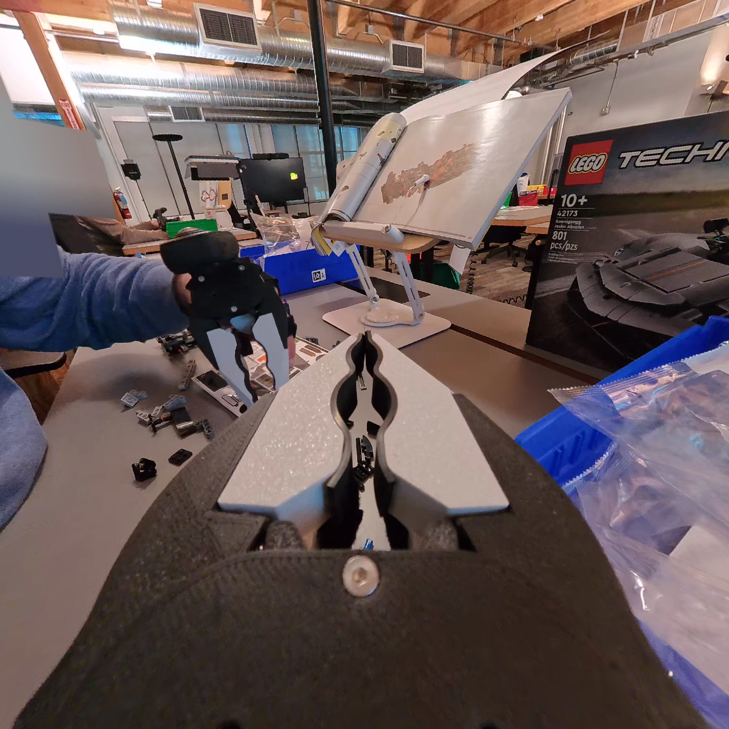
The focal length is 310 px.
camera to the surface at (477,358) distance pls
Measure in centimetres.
44.7
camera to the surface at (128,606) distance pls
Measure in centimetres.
4.9
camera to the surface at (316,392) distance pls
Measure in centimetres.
9.5
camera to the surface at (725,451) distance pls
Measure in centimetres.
14.7
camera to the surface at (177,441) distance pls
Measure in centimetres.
33.7
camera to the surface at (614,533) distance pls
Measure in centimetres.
17.0
